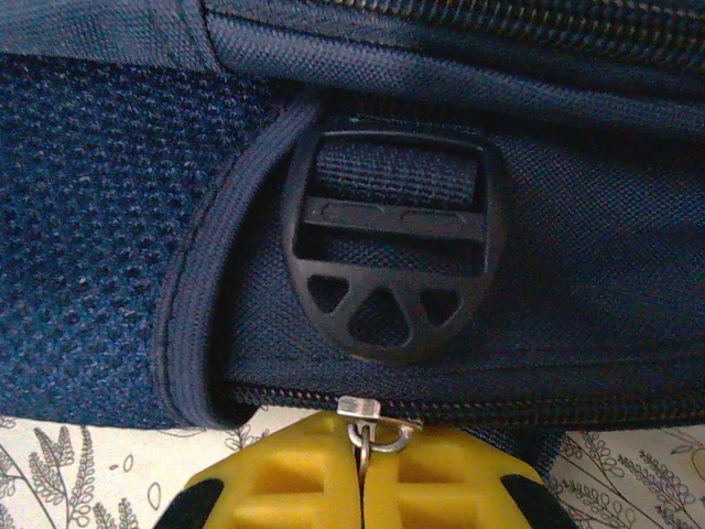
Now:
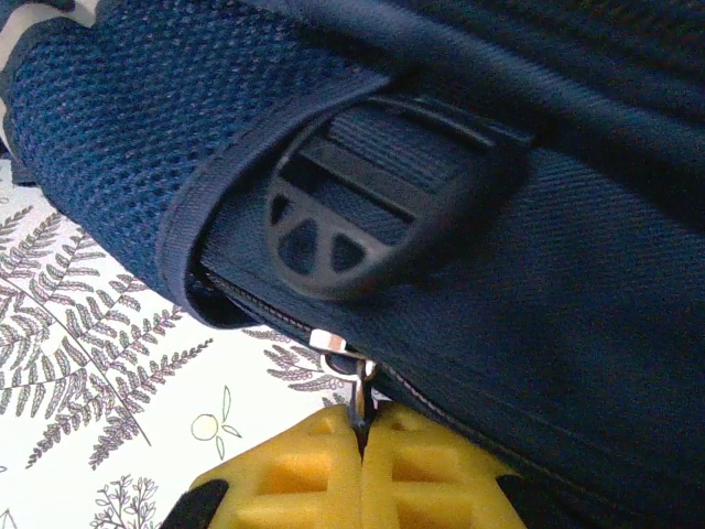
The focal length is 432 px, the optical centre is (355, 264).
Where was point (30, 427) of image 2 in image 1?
out of view
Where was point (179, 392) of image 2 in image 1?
out of view
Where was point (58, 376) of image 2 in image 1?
out of view
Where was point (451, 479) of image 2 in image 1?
on the gripper
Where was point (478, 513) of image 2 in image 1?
on the gripper
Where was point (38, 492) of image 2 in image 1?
out of view
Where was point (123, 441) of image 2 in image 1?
out of view
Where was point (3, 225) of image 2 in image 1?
out of view
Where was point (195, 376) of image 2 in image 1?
out of view
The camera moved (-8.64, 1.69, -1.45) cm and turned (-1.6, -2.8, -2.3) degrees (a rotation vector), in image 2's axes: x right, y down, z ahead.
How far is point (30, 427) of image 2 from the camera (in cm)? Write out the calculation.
Match in image 1: out of view, so can't triangulate
Depth by eye ≈ 13.1 cm
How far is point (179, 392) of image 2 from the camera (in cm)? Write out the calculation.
Match in image 1: out of view, so can't triangulate
Depth by eye ≈ 13.7 cm
